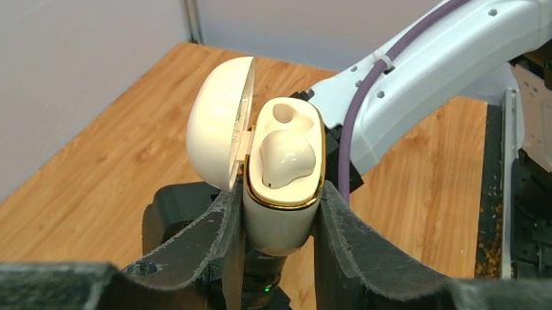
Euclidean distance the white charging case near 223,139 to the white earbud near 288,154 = 2 centimeters
